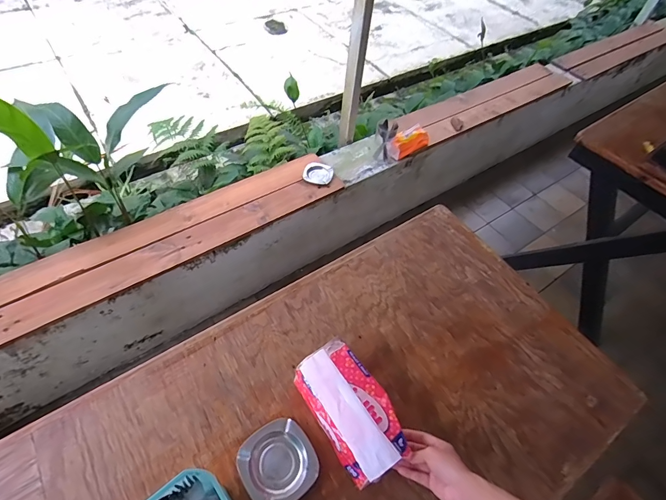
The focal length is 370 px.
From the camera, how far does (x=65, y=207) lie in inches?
53.84

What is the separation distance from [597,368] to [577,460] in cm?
18.7

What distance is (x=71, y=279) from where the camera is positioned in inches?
44.49

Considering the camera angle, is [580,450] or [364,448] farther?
[580,450]

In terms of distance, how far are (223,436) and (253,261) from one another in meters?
0.91

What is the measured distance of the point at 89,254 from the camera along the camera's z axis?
118.4 centimetres

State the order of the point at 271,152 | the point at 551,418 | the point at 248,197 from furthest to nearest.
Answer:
the point at 271,152
the point at 248,197
the point at 551,418

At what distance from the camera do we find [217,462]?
0.58 m

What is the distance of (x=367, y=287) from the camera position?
0.79 metres

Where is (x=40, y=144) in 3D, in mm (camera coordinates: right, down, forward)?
(-780, -282, 955)

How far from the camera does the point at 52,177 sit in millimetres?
1167

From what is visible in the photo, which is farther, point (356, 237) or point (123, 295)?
point (356, 237)

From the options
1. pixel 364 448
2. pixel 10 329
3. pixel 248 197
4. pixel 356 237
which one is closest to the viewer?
pixel 364 448

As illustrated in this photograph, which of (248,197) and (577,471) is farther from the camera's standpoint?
(248,197)

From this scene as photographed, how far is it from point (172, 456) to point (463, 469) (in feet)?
1.44

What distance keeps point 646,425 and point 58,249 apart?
87.22 inches

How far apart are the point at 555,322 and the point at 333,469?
53.6cm

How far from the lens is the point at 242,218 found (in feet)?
4.34

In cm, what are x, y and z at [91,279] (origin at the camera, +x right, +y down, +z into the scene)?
(-76.0, 9.3, 113.9)

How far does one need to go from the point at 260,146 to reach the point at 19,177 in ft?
2.82

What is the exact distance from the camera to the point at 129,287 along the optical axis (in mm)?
1162

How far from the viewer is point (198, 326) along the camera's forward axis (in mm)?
1555

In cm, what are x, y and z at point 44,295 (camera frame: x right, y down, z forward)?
(-87.7, 13.7, 109.5)
